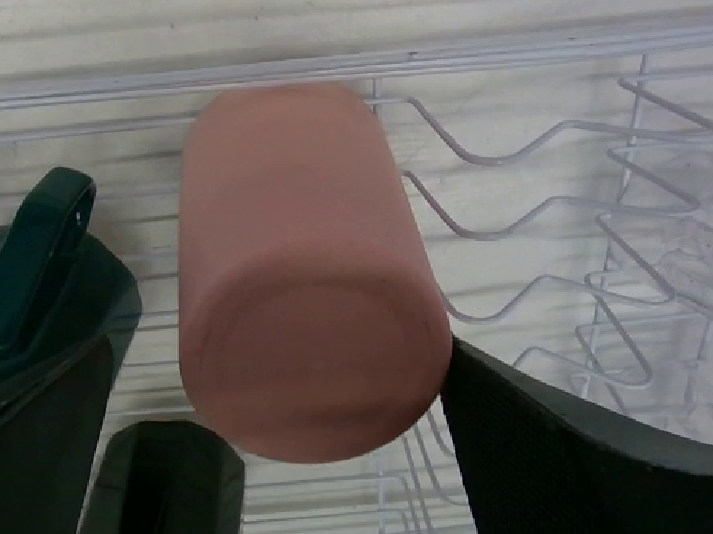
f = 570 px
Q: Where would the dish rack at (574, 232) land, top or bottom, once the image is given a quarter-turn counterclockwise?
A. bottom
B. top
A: B.
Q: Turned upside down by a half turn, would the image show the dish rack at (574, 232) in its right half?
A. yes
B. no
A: B.
